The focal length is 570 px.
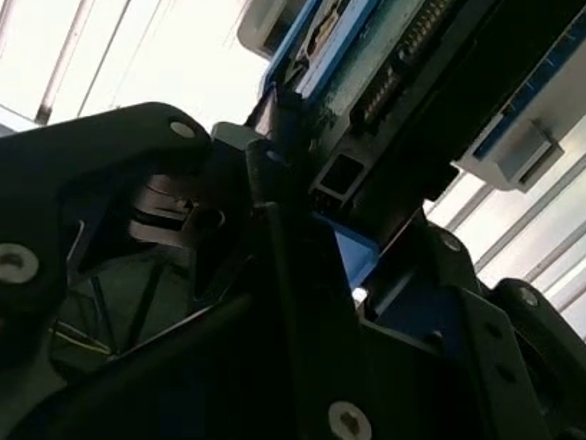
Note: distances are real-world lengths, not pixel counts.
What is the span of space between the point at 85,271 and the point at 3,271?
0.102ft

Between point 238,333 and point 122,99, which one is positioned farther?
point 122,99

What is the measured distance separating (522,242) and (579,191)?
0.054 m

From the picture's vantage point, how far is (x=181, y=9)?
1.064 feet

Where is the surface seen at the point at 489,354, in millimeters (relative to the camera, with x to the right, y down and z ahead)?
(32, 22, 93)

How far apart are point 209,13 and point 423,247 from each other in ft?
0.817

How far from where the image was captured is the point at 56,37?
0.339 metres

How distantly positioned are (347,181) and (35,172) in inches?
2.34

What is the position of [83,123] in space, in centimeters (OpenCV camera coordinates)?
(-3.7, -1.7, 9.9)

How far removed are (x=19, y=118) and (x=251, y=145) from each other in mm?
307

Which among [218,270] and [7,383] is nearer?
[7,383]

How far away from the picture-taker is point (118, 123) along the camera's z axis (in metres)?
0.103

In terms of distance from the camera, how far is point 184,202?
112 millimetres

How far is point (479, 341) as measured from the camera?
3.74 inches

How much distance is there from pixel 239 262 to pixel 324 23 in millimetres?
110

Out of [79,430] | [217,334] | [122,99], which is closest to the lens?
[79,430]

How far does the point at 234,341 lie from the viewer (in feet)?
0.270

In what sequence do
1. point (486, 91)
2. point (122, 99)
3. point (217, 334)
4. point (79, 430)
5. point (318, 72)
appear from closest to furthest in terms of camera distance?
point (79, 430) → point (217, 334) → point (486, 91) → point (318, 72) → point (122, 99)

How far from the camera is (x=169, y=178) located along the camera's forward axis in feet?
0.358

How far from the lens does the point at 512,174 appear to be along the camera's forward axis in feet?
1.142

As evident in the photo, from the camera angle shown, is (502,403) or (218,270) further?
(218,270)

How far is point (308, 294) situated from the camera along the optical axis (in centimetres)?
8.5

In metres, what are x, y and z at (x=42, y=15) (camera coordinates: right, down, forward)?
(-0.150, -0.123, 0.330)
